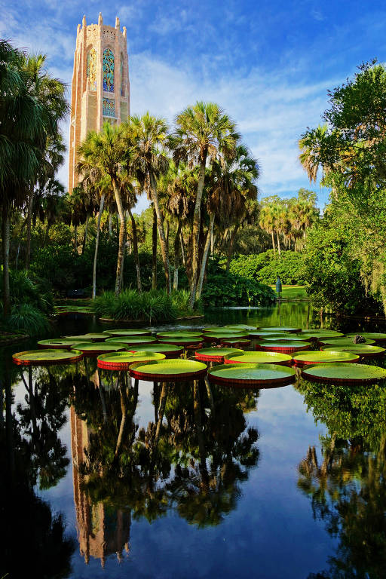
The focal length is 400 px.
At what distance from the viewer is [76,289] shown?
1428 inches

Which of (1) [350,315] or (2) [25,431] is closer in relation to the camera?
(2) [25,431]

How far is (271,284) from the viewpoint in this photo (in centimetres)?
4809

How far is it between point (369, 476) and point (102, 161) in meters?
22.5

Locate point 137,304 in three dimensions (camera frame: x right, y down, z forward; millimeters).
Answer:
(-2737, 763, 19688)

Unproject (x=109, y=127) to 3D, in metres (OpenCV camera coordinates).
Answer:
(-4.79, -9.29, 22.91)

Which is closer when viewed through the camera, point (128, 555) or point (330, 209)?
point (128, 555)

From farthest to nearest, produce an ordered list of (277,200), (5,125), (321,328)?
(277,200), (321,328), (5,125)

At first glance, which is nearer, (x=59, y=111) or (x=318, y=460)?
(x=318, y=460)

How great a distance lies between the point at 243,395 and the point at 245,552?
404 centimetres

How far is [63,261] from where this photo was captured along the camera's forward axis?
34.4m

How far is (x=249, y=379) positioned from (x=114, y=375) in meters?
2.76

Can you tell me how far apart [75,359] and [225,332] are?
4964 millimetres

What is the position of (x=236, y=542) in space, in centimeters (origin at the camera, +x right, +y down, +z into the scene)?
(30, 177, 278)

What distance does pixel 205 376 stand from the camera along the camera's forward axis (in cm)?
773

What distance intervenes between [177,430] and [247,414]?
120 centimetres

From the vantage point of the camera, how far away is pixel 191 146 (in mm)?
22047

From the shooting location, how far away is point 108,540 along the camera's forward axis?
2.84 metres

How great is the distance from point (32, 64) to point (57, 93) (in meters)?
1.81

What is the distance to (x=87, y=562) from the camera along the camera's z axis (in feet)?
8.75

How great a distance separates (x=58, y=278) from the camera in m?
33.2

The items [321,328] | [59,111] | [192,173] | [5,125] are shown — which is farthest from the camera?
[192,173]

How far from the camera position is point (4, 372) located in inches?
323
